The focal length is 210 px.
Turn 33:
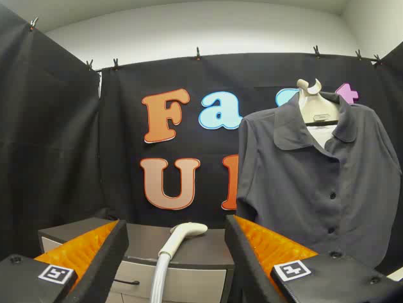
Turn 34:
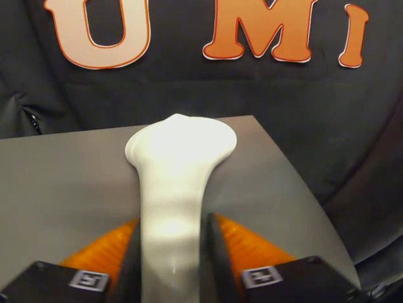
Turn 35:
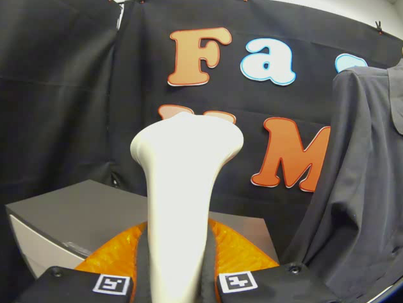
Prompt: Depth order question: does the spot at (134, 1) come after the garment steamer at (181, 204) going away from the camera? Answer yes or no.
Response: yes

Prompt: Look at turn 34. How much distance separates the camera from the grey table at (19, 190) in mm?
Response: 167 mm

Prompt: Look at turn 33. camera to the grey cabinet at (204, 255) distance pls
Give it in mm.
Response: 458 mm

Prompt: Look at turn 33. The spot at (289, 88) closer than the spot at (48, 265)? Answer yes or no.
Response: no

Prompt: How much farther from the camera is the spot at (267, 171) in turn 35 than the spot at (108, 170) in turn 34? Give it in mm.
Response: 679 mm

